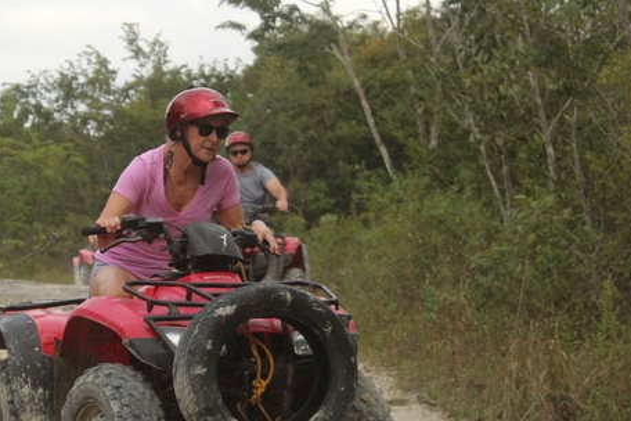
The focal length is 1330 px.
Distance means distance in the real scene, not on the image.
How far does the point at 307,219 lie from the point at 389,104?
330 cm

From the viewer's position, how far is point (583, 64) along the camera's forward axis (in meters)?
11.1

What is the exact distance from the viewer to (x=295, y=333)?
17.2 ft

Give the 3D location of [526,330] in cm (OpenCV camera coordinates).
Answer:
(156, 89, 994)

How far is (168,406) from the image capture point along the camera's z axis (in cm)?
538

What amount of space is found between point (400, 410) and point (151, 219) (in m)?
4.59

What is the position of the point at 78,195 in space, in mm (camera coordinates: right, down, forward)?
(-6572, -405, 36762)

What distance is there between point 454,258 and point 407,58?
51.2 feet

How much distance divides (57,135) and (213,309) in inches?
1609

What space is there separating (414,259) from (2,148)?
86.8 feet

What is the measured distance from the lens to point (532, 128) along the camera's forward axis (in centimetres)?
1173

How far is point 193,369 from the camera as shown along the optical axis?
4.85 meters

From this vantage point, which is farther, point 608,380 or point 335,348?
point 608,380

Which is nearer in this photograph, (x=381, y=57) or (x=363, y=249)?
(x=363, y=249)

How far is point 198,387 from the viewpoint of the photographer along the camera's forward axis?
4.85 meters

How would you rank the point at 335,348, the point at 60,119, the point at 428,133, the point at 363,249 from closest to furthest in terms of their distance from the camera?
the point at 335,348, the point at 363,249, the point at 428,133, the point at 60,119

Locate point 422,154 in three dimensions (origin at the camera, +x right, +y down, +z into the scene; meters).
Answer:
(1.41, -0.74, 17.67)

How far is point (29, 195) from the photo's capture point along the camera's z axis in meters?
35.7

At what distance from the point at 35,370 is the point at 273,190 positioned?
5537 mm

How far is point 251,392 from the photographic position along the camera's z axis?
5210mm

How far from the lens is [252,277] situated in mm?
10877

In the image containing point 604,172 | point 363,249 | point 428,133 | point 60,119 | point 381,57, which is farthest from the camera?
point 60,119

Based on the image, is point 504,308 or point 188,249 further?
point 504,308
